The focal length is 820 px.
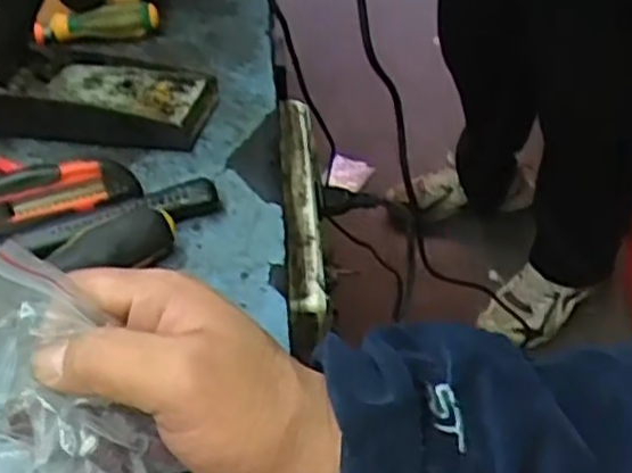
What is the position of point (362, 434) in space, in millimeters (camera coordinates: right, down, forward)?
(17, 73, 301)

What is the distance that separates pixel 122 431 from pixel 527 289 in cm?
120.5

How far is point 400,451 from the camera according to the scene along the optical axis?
11.97 inches

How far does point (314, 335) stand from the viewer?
0.499 metres

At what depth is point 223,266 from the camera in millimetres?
466

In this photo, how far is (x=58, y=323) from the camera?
316 millimetres

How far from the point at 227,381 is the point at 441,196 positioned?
145.6 cm

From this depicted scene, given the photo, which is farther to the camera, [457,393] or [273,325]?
[273,325]

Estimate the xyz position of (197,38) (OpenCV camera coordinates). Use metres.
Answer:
(-0.096, -0.161, 0.663)

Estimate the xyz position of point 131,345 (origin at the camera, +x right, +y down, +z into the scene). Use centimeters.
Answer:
(-6.7, 3.9, 29.5)

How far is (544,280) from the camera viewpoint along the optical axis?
4.723 ft

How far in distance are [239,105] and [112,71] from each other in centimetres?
10.0

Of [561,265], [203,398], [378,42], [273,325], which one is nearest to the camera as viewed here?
[203,398]

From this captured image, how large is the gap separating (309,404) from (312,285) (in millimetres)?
182

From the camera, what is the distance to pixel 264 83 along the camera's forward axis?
610 millimetres

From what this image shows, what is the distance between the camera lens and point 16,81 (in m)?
0.571

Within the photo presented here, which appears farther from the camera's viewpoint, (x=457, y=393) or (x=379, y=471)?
(x=457, y=393)

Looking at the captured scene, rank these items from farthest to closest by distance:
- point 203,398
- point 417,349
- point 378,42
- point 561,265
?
1. point 378,42
2. point 561,265
3. point 417,349
4. point 203,398

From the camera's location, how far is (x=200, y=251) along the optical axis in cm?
47.7

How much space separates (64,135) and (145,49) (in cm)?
15.0

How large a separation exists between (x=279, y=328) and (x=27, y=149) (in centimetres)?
25.0

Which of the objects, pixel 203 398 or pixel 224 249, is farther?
pixel 224 249

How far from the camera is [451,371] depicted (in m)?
0.339
